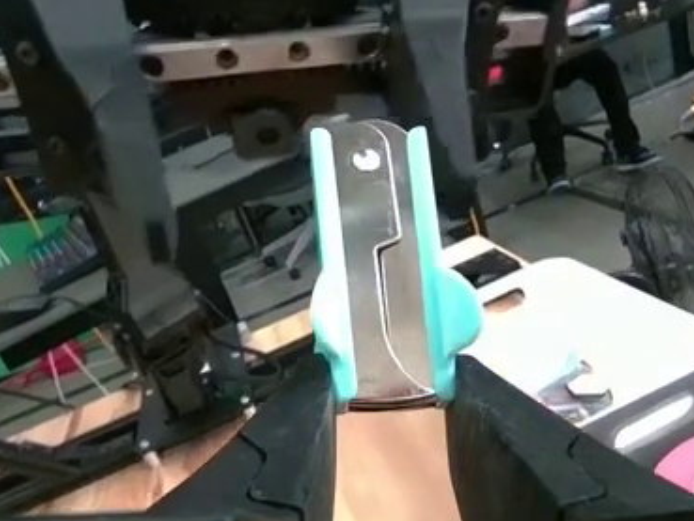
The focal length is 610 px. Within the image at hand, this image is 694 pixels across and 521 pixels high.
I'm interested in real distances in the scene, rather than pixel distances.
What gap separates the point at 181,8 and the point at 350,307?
107 millimetres

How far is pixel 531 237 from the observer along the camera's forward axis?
2.790 m

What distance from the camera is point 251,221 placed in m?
3.858

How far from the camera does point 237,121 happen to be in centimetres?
18.6

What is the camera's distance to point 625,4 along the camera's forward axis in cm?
244.7

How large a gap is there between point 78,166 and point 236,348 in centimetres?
54.5

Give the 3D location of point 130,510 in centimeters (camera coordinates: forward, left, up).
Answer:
(54.3, 19.7, -22.8)

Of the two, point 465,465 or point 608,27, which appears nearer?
point 465,465

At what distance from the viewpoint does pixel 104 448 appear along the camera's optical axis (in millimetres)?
616

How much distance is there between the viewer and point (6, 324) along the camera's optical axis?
0.961 metres

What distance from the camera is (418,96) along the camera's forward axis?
147 mm

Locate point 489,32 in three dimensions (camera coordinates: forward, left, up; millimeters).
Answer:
(165, -38, 61)

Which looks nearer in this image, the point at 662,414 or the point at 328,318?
the point at 328,318

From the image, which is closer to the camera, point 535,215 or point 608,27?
point 608,27

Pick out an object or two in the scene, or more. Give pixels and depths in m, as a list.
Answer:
- teal staple remover [377,268]: 0.107 m

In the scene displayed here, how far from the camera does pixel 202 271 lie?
1.111 meters

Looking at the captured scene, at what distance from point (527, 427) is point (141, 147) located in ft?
0.298

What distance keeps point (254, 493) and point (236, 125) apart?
5.68 inches
